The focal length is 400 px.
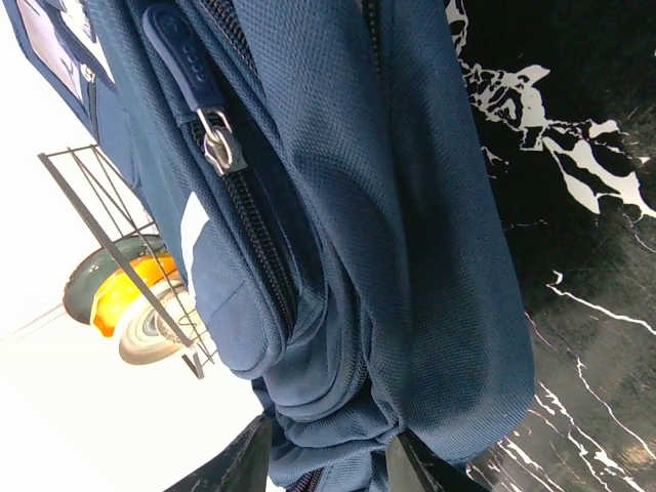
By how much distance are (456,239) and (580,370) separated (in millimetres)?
150

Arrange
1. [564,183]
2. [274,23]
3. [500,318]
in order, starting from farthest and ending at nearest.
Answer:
[564,183] → [500,318] → [274,23]

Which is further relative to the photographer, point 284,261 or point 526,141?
point 526,141

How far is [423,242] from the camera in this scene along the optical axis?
0.363 ft

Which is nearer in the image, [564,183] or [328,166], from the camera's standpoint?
[328,166]

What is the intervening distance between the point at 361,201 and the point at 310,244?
2.4cm

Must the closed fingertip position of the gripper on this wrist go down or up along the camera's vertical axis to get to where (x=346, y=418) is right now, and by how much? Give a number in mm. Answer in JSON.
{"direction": "down", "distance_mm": 33}

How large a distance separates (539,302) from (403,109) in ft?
0.48

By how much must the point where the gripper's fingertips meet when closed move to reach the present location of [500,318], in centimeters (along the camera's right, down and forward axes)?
(4.8, -0.1, -4.0)

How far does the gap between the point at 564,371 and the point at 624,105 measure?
5.80 inches

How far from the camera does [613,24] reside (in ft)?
0.36

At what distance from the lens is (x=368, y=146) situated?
0.09m

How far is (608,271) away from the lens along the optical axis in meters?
0.16

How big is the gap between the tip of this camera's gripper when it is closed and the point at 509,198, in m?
0.09

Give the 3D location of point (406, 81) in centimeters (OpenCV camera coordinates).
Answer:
(1.8, -4.0, 9.6)

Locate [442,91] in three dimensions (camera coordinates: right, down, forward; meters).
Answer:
(0.026, -0.038, 0.096)

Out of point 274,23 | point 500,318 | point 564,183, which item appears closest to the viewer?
point 274,23

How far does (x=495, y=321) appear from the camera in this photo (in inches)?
4.29

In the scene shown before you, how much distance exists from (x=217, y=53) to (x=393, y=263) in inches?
2.55

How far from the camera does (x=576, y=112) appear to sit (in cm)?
13.4

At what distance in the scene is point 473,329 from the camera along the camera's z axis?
0.11 m

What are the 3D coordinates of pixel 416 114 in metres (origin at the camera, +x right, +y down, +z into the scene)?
(0.021, -0.034, 0.099)

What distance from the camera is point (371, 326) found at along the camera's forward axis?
99 mm

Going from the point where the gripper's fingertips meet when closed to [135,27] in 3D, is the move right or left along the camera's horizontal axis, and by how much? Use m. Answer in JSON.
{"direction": "left", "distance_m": 0.044}

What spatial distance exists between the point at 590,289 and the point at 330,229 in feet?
0.46

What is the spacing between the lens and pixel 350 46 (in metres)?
0.08

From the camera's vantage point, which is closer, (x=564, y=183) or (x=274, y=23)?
(x=274, y=23)
